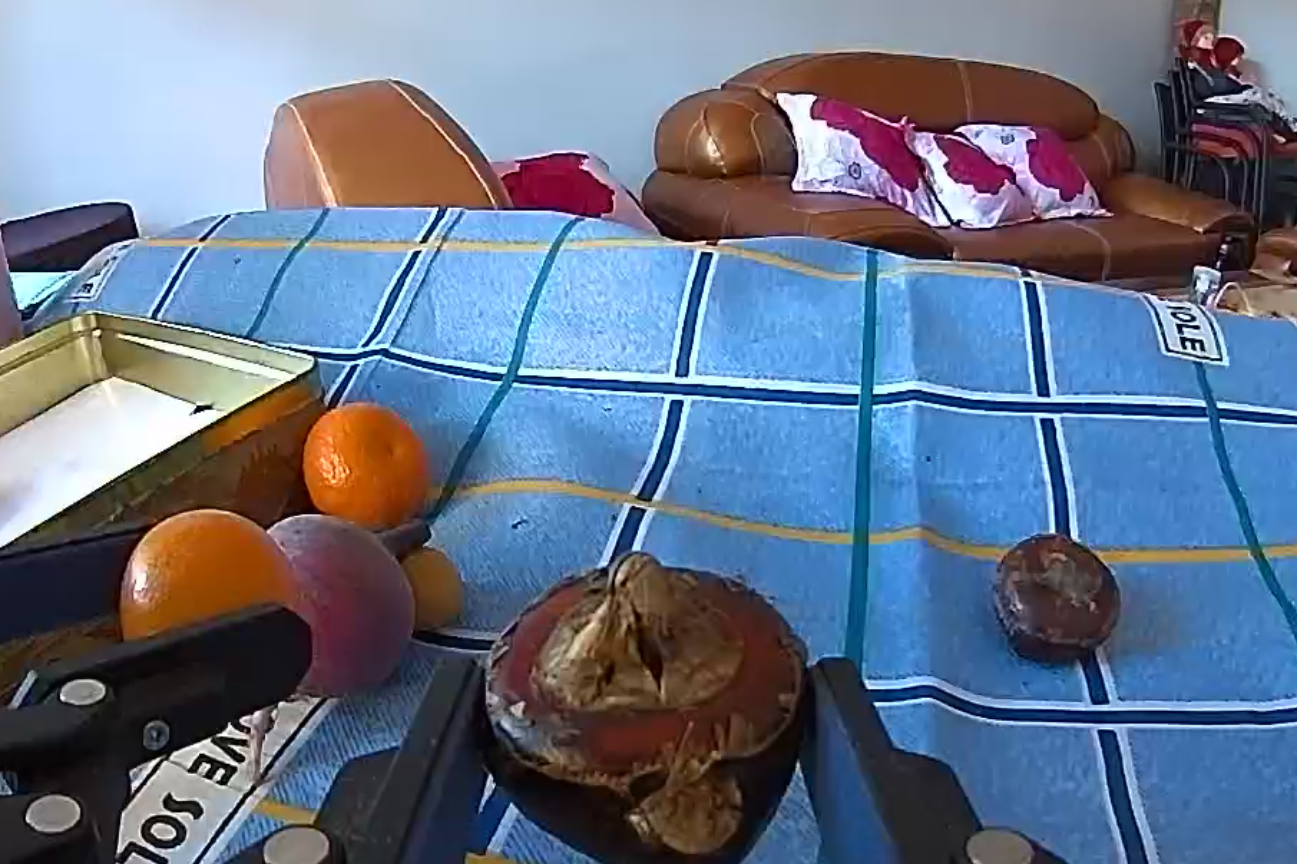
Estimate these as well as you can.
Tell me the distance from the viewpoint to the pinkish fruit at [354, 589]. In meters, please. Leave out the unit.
0.216
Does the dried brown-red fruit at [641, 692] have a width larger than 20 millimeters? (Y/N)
Y
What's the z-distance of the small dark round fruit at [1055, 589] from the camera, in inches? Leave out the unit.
9.5
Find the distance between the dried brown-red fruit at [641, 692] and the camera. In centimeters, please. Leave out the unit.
10.2
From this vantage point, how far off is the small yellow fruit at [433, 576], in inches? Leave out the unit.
10.1
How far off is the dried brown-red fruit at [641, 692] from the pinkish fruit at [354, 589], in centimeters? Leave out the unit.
13.6
